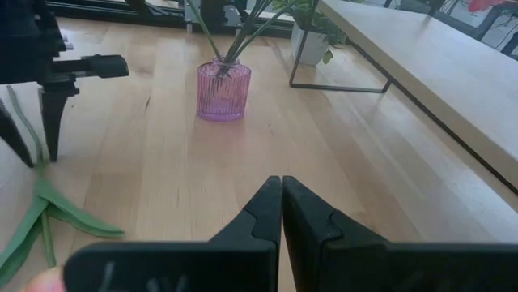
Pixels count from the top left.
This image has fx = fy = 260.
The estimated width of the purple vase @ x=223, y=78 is 0.058 m.
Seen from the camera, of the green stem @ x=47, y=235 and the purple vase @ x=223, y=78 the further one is the purple vase.
